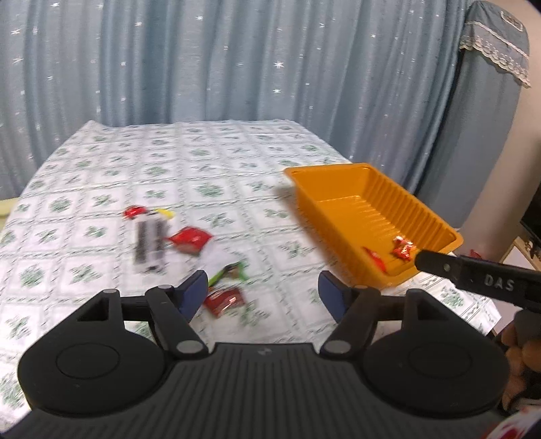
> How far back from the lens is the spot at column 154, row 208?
399 mm
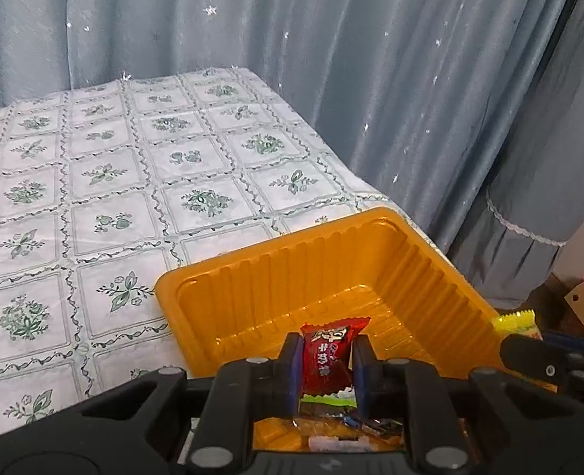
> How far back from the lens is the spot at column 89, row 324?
287 mm
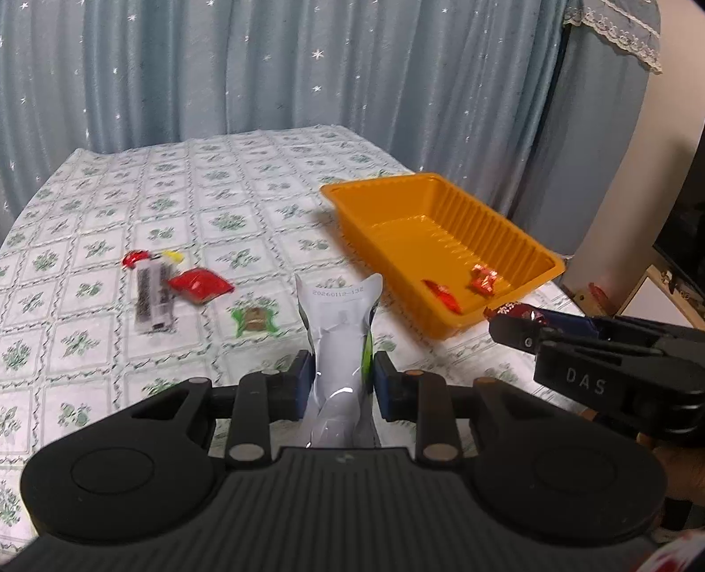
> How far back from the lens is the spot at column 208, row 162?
591 mm
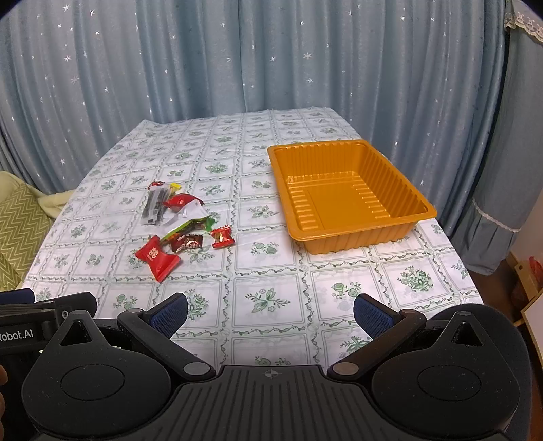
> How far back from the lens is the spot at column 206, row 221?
414 mm
